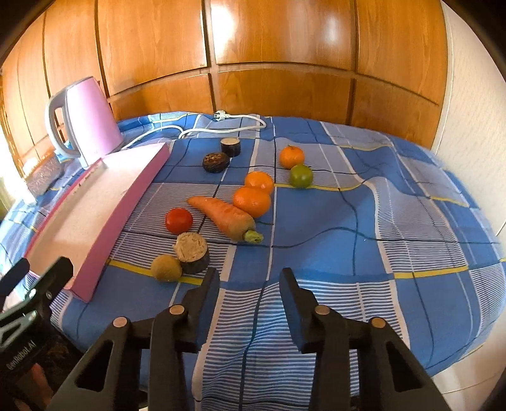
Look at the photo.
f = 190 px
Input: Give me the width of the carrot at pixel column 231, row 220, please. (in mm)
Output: Approximately 27 millimetres.
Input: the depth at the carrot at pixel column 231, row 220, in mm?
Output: Approximately 184 millimetres.
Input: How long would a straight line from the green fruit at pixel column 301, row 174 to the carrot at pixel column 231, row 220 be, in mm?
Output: Approximately 122 millimetres.
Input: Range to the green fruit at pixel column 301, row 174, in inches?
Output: Approximately 9.7 inches.
